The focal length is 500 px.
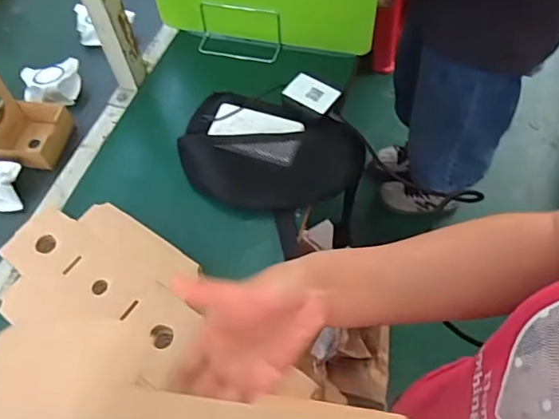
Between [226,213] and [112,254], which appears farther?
[226,213]

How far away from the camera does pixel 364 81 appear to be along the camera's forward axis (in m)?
1.867

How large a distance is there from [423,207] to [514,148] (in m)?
0.419

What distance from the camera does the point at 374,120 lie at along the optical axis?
6.306 ft

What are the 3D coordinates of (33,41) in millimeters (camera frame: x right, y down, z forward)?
(-513, -350, 989)

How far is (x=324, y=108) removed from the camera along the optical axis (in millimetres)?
754

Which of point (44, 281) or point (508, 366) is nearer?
point (508, 366)

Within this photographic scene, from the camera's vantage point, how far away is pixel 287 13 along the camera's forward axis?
81.3cm

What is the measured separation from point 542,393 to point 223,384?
0.709 feet

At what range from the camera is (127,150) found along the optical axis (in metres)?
0.786

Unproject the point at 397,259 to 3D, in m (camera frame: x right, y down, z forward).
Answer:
(0.098, 0.040, 0.424)

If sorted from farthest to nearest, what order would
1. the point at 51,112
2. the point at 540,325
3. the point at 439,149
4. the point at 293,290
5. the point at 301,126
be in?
1. the point at 439,149
2. the point at 51,112
3. the point at 301,126
4. the point at 293,290
5. the point at 540,325

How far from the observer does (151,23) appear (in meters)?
1.100

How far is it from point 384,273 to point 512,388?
0.495 ft

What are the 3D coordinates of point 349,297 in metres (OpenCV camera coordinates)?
(0.056, 0.069, 0.412)

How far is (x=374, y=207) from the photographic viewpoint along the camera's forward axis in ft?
5.025

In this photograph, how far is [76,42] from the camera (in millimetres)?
963

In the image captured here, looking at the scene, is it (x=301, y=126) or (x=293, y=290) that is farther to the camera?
(x=301, y=126)

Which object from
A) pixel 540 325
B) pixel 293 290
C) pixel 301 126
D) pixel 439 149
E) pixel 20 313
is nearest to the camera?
pixel 540 325

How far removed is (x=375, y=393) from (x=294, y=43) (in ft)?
2.777

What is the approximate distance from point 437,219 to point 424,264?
114.3cm

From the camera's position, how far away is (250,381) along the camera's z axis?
1.272ft

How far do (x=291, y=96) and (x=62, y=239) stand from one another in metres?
0.391
